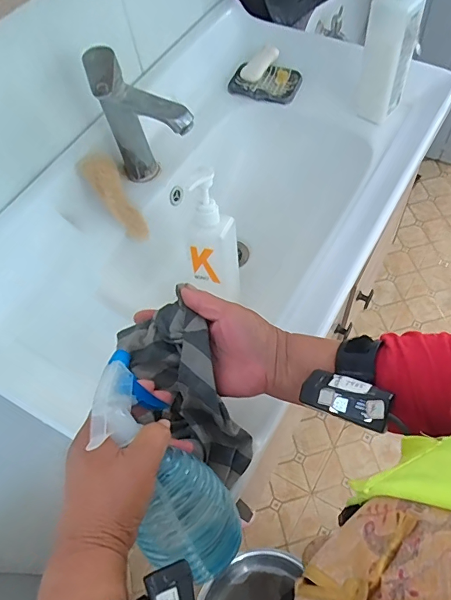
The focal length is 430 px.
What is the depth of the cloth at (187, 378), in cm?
41.6
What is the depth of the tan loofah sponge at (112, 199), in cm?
65.3
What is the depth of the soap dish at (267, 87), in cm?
76.5
